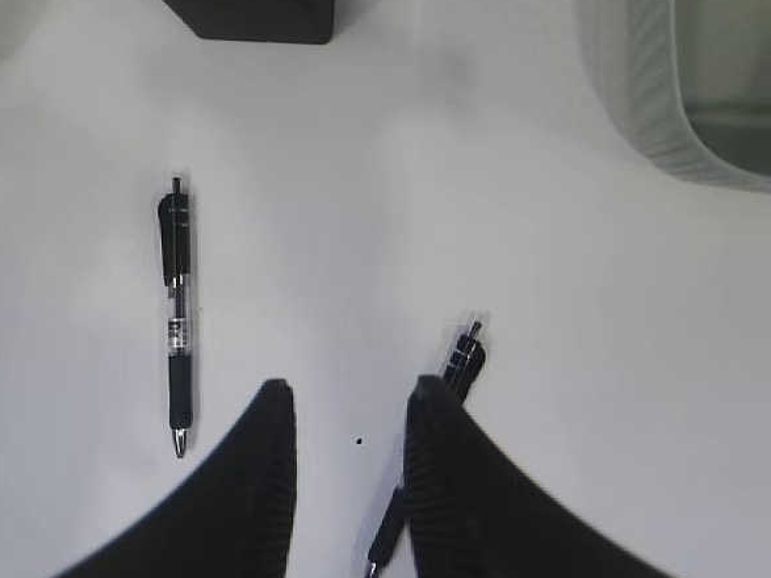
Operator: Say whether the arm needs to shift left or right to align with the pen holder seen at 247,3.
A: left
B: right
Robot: A
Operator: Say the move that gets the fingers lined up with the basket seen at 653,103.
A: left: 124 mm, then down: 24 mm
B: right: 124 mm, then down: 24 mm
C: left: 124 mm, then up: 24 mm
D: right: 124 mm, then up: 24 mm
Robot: D
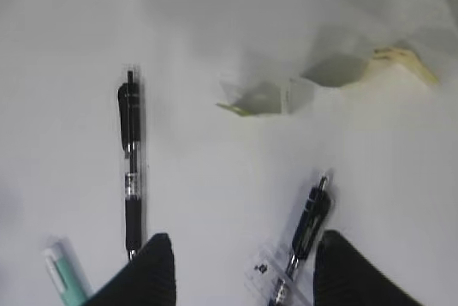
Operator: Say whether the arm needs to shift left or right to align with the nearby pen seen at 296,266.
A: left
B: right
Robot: B
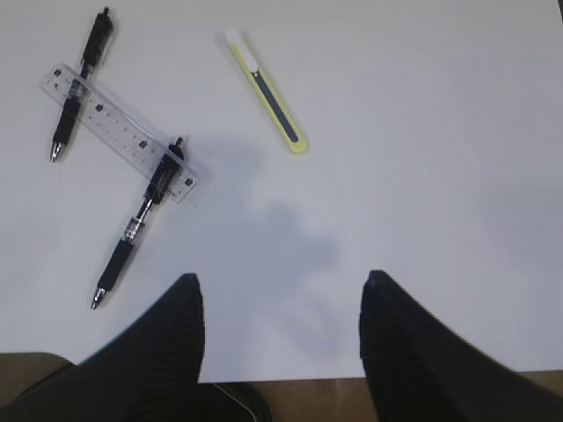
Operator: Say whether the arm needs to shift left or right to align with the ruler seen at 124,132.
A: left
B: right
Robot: A
